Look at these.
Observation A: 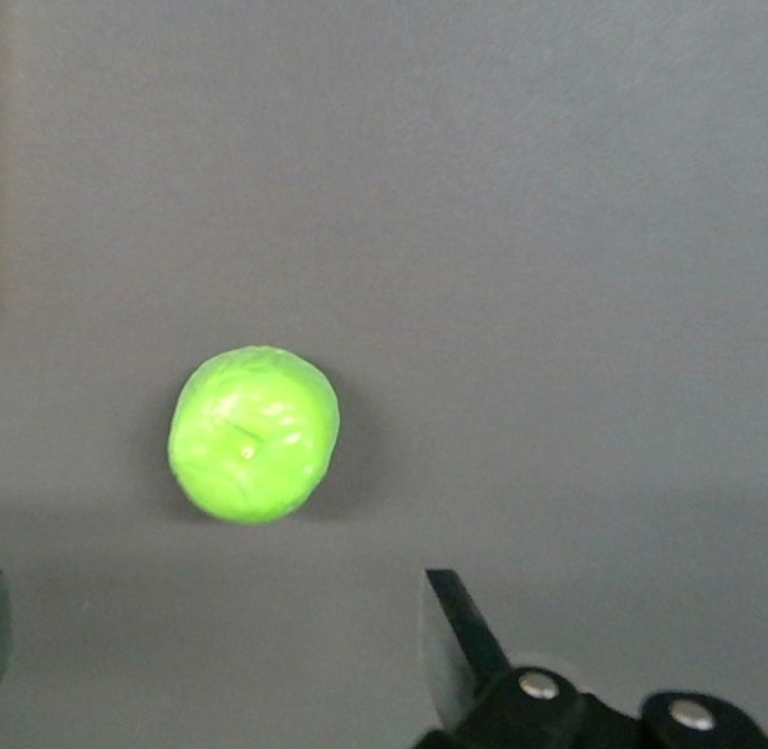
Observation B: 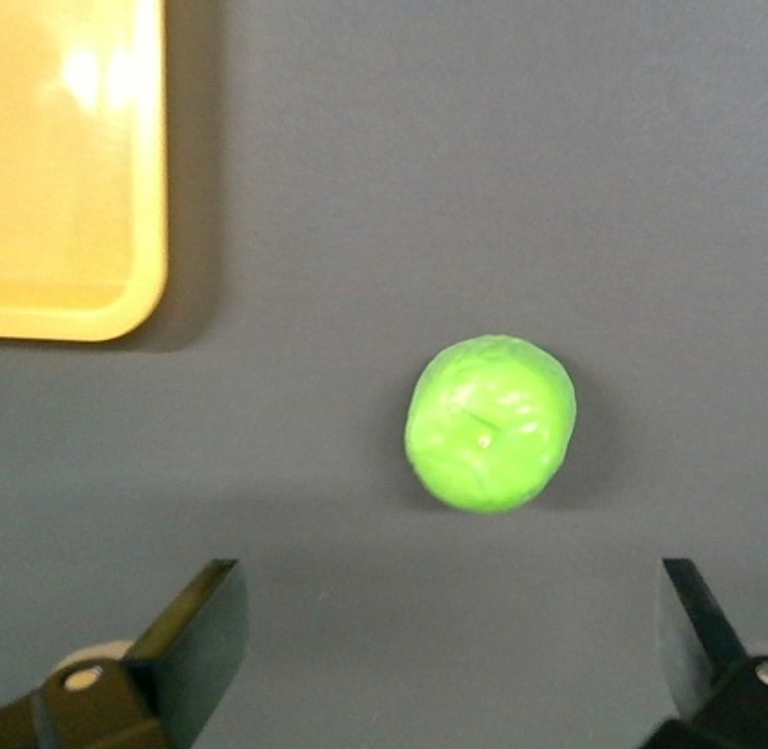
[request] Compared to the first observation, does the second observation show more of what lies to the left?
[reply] yes
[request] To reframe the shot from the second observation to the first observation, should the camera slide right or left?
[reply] right
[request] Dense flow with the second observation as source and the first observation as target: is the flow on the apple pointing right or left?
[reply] left
